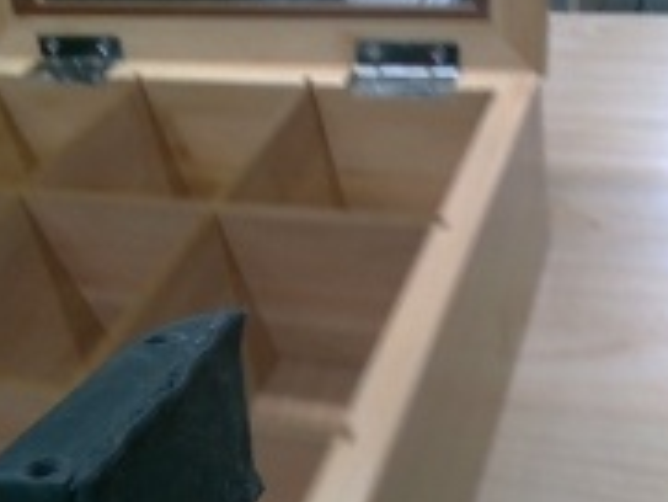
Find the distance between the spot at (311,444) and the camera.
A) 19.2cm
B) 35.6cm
A

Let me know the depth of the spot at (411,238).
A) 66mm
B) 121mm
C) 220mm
C

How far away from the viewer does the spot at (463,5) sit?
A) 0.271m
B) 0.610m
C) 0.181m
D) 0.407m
A

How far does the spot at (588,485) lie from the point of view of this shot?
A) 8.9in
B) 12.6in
A

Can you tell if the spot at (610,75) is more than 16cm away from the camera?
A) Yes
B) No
A

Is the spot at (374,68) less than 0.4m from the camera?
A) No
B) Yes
B

